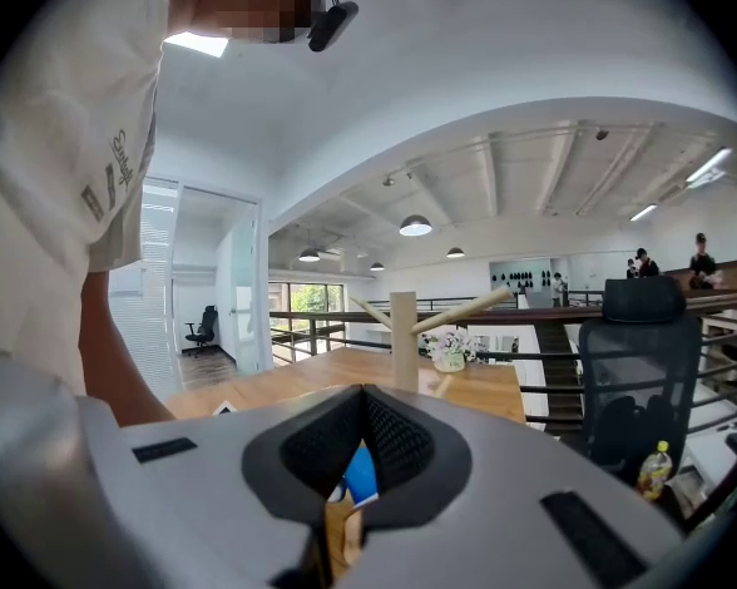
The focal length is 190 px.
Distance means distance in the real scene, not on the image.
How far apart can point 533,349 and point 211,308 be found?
698.0 cm

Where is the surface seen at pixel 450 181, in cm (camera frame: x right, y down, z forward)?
(188.9, -261.1, 378.1)

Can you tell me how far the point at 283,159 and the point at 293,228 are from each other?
11.668 feet

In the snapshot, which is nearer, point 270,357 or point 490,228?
point 270,357

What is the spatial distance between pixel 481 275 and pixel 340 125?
618.4 centimetres

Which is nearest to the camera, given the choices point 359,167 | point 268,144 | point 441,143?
point 441,143

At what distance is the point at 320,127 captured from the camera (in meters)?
1.714

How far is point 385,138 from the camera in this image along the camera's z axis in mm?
1190

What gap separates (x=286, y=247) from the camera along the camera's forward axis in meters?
5.581

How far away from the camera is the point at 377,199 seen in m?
4.476

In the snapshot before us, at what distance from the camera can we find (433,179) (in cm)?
377.8

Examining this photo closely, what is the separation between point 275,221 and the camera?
2.208m

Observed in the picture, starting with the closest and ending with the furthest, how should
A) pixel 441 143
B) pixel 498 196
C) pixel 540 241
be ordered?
1. pixel 441 143
2. pixel 498 196
3. pixel 540 241

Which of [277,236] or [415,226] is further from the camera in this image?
[277,236]

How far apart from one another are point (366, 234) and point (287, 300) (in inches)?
142.67

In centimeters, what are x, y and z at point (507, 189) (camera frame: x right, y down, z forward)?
(349.5, -264.4, 379.8)

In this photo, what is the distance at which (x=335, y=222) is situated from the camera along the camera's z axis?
5.600 meters

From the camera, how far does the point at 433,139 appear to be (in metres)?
1.048

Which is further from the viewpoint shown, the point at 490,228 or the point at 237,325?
the point at 490,228

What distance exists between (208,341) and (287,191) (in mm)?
3969

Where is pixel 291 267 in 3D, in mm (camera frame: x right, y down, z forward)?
(-2451, -861, 5735)

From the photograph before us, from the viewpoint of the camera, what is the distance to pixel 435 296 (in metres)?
6.825

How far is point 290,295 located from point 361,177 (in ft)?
18.319
